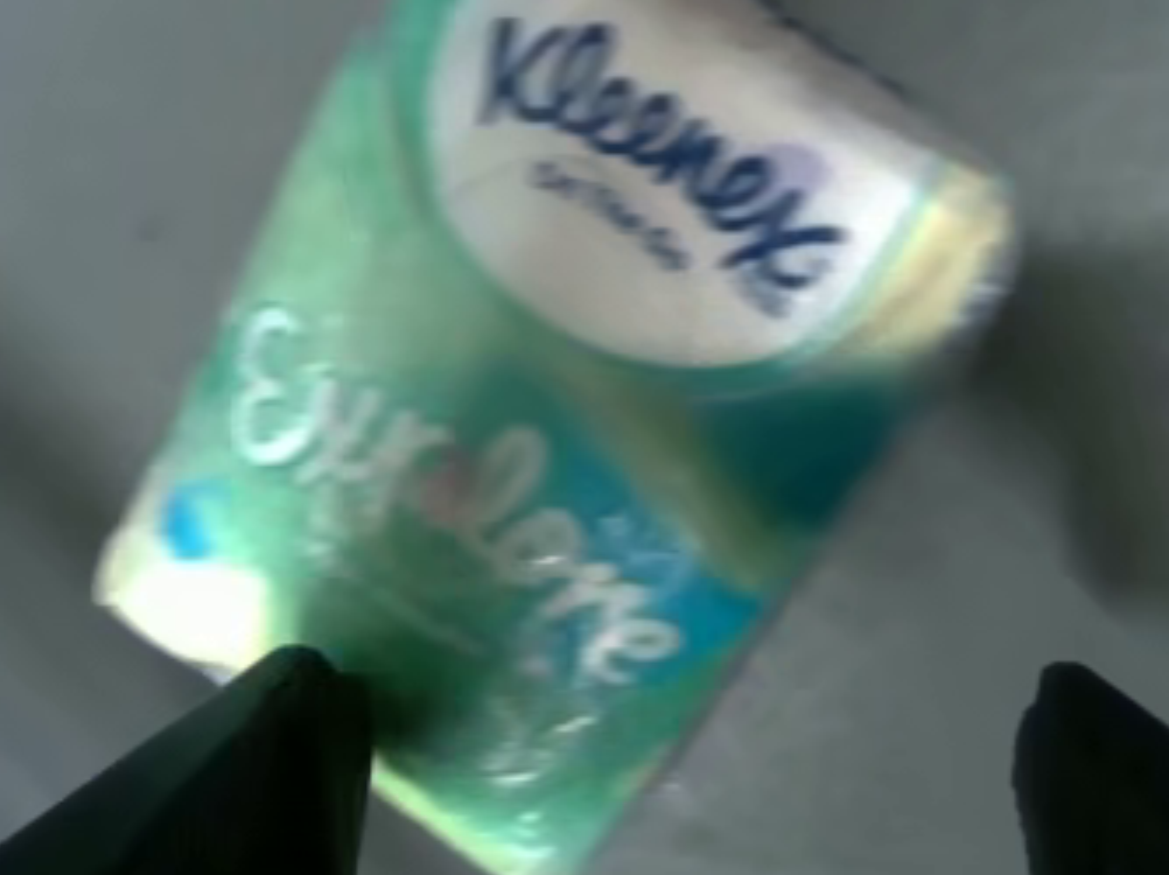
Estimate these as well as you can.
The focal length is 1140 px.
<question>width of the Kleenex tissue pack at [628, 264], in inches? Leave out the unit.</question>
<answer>2.0</answer>
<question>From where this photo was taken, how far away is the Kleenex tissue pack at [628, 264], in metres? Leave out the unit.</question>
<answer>0.084</answer>
